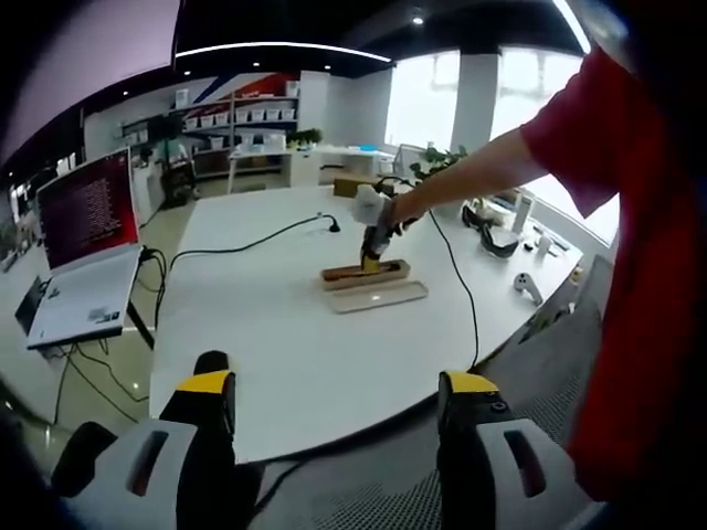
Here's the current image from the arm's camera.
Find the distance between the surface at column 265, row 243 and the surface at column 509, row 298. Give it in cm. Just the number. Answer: 75.8
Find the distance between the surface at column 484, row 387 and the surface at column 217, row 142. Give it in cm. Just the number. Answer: 624.3
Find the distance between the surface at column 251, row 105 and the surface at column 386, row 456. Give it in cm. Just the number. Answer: 632.1
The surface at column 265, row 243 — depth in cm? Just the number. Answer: 68.7
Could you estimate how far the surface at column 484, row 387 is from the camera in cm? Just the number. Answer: 8.2
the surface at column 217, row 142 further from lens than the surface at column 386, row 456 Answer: yes
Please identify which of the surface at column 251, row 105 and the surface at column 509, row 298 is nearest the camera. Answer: surface at column 509, row 298
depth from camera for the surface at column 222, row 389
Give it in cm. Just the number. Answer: 8.2
